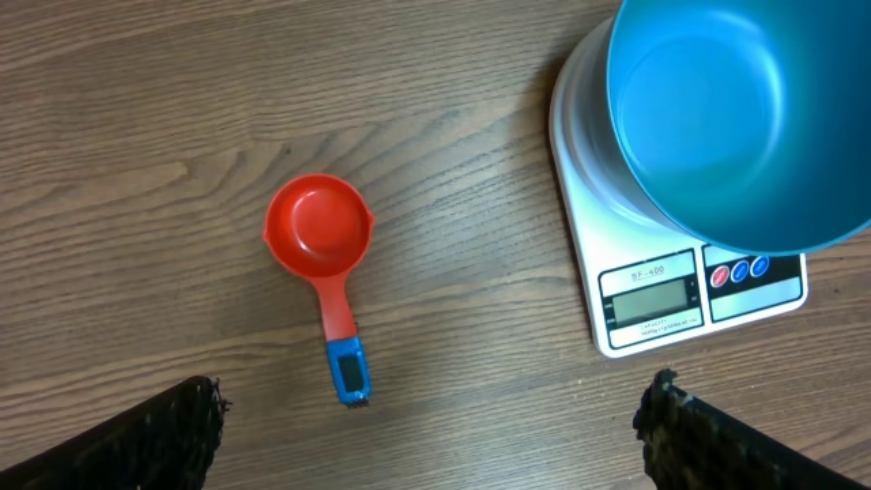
[INFO] end effector approach distance the blue bowl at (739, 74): 0.22 m
[INFO] end effector approach distance the blue handle: 0.15 m
[INFO] end effector approach distance the scoop at (319, 215): 0.20 m
[INFO] end effector approach distance the scale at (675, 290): 0.18 m
[INFO] the blue handle offset from gripper (L/R): left: 0.06 m
